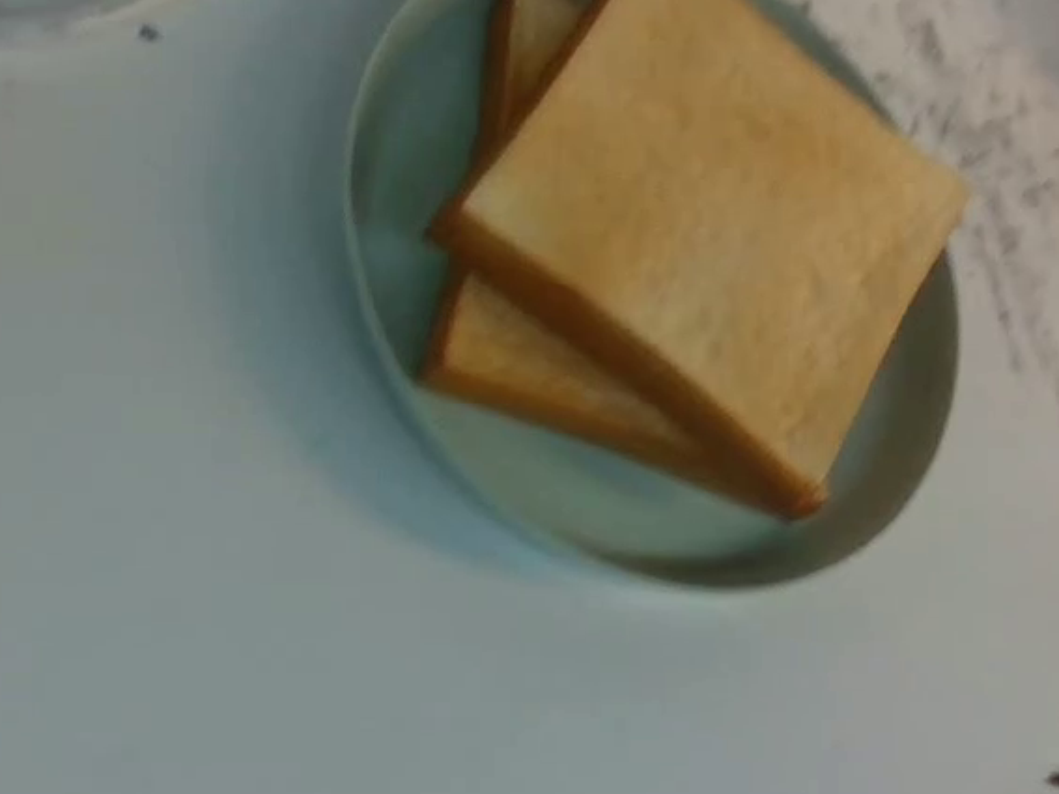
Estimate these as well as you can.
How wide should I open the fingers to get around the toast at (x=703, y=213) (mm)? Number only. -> 112
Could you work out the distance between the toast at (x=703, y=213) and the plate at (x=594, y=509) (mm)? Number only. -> 79
